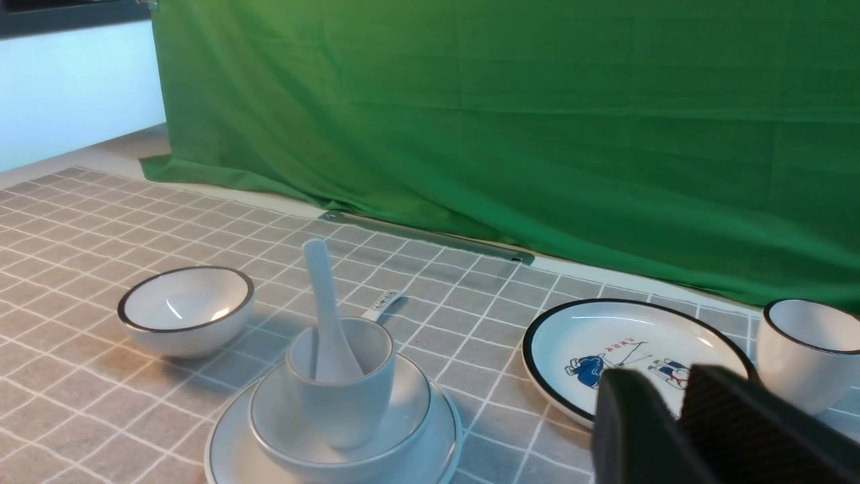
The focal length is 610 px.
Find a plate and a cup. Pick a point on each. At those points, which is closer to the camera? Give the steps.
Plate: pixel (595, 335), depth: about 57.4 cm
Cup: pixel (345, 405), depth: about 39.7 cm
Comparison: 39.7 < 57.4
Closer to the camera: cup
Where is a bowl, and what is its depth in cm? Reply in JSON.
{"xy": [183, 310], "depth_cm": 56.9}
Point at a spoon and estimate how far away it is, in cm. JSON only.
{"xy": [338, 368], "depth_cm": 42.7}
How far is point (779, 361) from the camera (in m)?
0.468
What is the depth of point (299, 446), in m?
0.433
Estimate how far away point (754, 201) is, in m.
0.615
